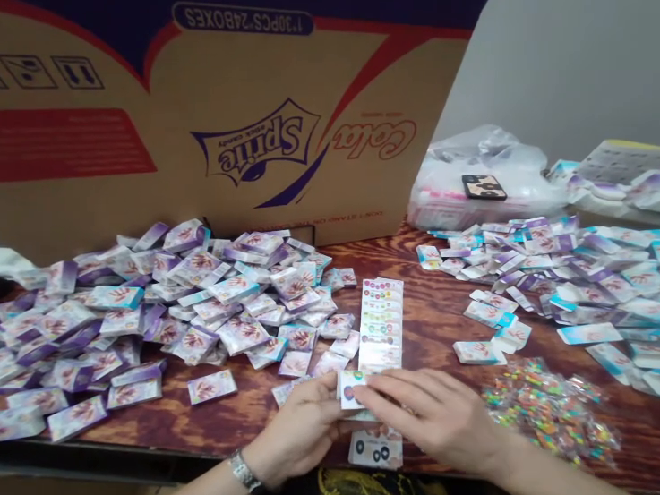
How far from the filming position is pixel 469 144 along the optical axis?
2.720 feet

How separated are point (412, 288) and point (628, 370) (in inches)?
15.18

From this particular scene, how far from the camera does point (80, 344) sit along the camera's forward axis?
0.351m

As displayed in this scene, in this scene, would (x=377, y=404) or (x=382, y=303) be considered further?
(x=382, y=303)

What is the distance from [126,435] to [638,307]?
855 mm

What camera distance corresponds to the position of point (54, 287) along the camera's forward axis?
38.0 centimetres

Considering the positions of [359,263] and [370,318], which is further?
[359,263]

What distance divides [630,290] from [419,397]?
0.545 m

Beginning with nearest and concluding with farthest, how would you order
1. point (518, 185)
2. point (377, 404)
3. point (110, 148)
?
point (377, 404) → point (110, 148) → point (518, 185)

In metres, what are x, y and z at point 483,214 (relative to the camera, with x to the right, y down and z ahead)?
(0.365, -0.099, 0.685)

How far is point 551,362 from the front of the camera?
438mm

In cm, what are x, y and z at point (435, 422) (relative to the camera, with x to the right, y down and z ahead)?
(8.4, 18.4, 19.7)

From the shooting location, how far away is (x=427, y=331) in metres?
0.474

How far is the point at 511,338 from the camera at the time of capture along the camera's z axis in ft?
1.508

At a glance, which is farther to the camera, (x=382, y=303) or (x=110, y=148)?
(x=382, y=303)

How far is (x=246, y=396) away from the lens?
365 mm

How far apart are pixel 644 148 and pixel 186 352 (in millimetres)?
992

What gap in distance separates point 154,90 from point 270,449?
0.488m

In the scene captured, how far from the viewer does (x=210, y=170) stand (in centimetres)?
43.3

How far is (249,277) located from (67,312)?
0.234m

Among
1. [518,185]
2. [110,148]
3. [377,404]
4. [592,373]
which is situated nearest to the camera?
[377,404]

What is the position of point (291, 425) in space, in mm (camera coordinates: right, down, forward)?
(-33, 203, 216)

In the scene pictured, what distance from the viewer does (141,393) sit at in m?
0.349
